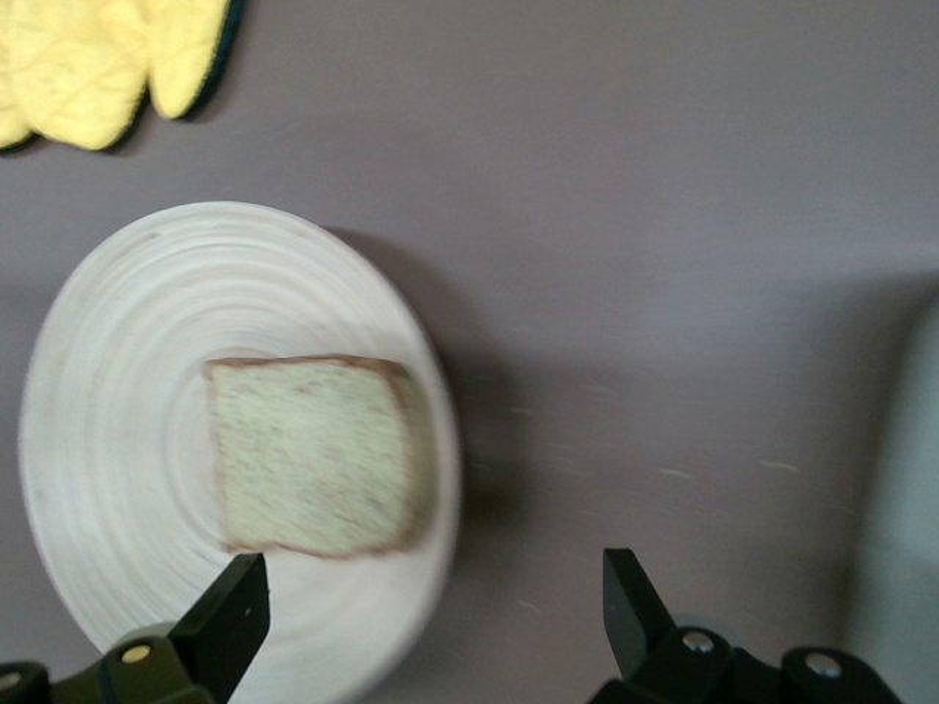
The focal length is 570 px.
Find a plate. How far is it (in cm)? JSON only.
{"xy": [118, 382], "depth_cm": 37.6}
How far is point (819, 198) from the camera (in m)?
0.265
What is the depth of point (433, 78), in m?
0.325
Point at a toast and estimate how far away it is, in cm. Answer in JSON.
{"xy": [313, 458], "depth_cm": 32.2}
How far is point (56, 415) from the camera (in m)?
0.380
